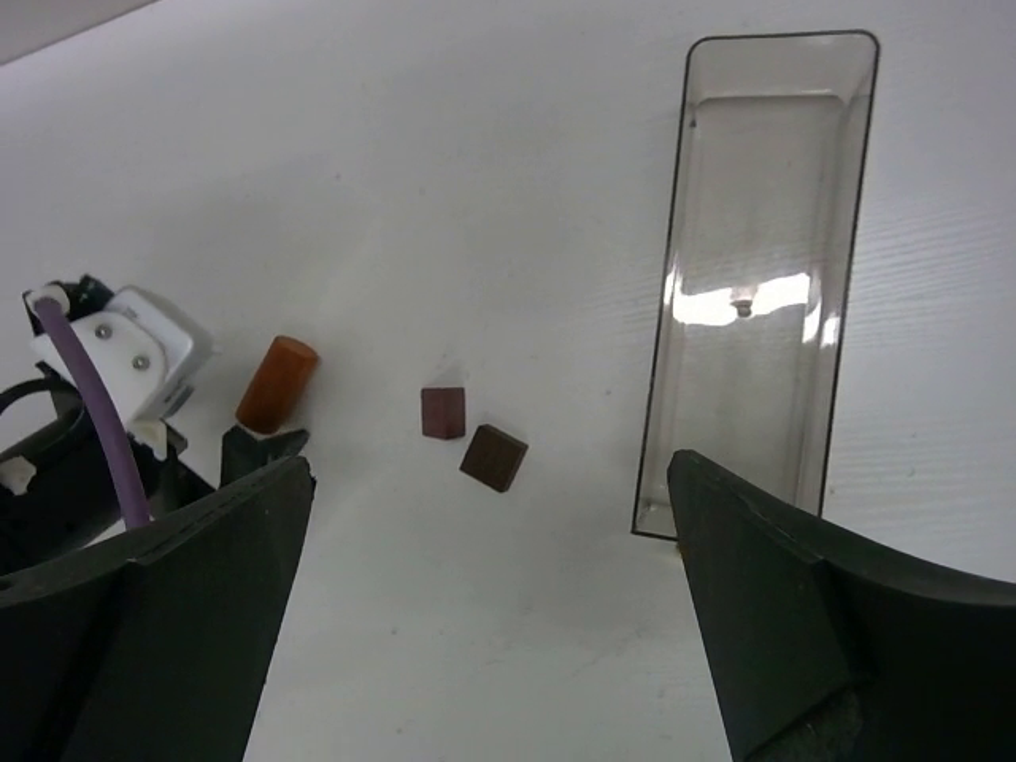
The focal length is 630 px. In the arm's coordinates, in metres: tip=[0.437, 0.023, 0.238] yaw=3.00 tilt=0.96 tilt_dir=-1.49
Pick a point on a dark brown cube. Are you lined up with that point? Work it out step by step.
Dark brown cube: at (496, 453)
Where the gripper would land, going straight down: (622, 437)
Error right in the picture ≈ -0.070 m
Error up in the picture ≈ -0.008 m
Picture right, in the arm's axes = (cos(yaw), sin(yaw)) = (cos(3.00), sin(3.00)) = (-0.990, 0.141)
Picture up, in the arm's axes = (-sin(yaw), cos(yaw)) = (-0.141, -0.990)
Move = error right × picture right + error up × picture up = -0.070 × (-0.990, 0.141) + (-0.008) × (-0.141, -0.990) = (0.070, -0.002) m
Goal = tip + move = (0.437, 0.023) + (0.070, -0.002) = (0.507, 0.021) m
Distance to move = √(0.070² + (-0.002)²) = 0.070 m
Lined up (within 0.02 m)? 0.070 ≥ 0.02, so no
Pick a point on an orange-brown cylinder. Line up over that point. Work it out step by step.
Orange-brown cylinder: at (277, 388)
Where the gripper would land, going straight down: (622, 437)
Error right in the picture ≈ -0.205 m
Error up in the picture ≈ 0.032 m
Picture right, in the arm's axes = (cos(yaw), sin(yaw)) = (cos(3.00), sin(3.00)) = (-0.990, 0.141)
Picture up, in the arm's axes = (-sin(yaw), cos(yaw)) = (-0.141, -0.990)
Move = error right × picture right + error up × picture up = -0.205 × (-0.990, 0.141) + 0.032 × (-0.141, -0.990) = (0.198, -0.061) m
Goal = tip + move = (0.437, 0.023) + (0.198, -0.061) = (0.635, -0.038) m
Distance to move = √(0.198² + (-0.061)²) = 0.207 m
Lined up before moving (within 0.02 m)? 0.207 ≥ 0.02, so no
